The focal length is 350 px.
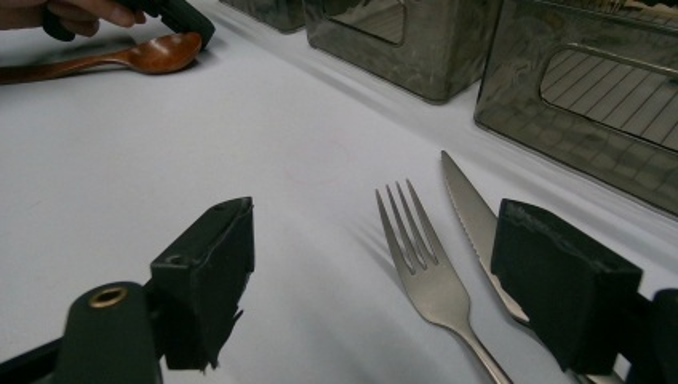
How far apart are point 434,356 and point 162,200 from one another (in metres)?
0.16

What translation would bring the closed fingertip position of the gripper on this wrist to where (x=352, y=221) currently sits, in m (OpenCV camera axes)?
(-0.002, 0.008, 0.059)

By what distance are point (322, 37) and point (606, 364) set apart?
28.6cm

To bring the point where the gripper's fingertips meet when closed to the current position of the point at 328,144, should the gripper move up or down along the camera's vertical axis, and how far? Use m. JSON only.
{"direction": "up", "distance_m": 0.035}

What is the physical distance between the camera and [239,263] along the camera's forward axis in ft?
0.27

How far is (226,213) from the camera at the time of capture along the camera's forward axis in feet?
0.27

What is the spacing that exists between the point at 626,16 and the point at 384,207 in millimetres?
126

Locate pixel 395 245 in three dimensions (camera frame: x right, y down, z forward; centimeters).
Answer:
(2.6, 2.4, 15.7)

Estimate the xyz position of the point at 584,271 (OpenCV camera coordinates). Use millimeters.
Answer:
(47, 15, 66)

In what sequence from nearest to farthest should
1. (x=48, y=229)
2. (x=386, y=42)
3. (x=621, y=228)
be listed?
(x=621, y=228) < (x=48, y=229) < (x=386, y=42)

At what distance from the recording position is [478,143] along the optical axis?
0.669ft

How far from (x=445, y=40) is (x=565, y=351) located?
18.3 centimetres

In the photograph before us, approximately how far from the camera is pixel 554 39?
0.528ft

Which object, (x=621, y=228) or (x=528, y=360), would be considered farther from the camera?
(x=621, y=228)

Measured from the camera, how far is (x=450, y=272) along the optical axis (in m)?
0.15

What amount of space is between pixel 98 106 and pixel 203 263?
0.898ft

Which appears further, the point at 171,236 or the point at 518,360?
the point at 171,236

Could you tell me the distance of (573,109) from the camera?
0.22 meters

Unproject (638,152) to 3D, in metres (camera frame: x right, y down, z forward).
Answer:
(0.138, -0.018, 0.158)

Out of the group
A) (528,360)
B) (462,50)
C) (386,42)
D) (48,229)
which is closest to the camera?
(528,360)

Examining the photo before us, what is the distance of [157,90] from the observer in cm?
27.9

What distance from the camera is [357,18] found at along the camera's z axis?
0.34 meters

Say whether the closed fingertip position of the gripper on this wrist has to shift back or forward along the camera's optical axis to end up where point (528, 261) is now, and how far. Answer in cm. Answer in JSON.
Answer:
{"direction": "back", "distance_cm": 2.9}

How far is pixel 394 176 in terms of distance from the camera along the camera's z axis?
0.19 meters

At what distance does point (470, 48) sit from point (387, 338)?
0.606 ft

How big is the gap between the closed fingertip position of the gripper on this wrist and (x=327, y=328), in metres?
0.05

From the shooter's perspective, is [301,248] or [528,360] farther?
[301,248]
